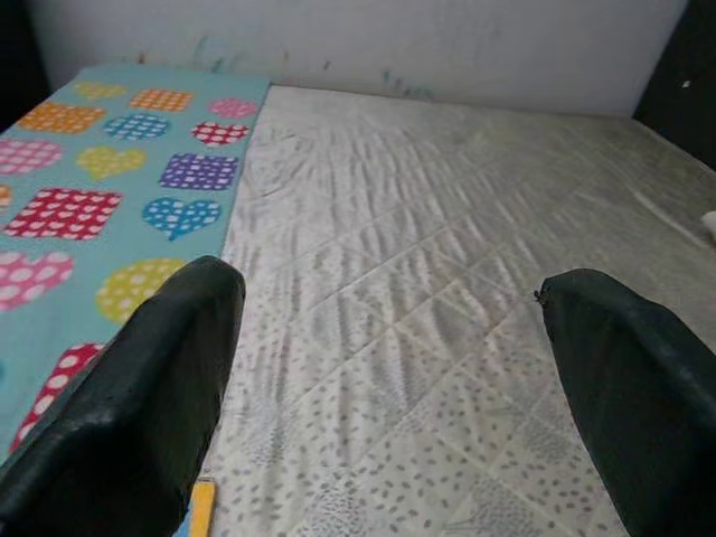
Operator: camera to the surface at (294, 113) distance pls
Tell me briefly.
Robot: Estimated at 116.8 cm.
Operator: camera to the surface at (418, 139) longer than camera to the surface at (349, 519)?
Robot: yes
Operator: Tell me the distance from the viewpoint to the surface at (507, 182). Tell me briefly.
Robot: About 100.6 cm.
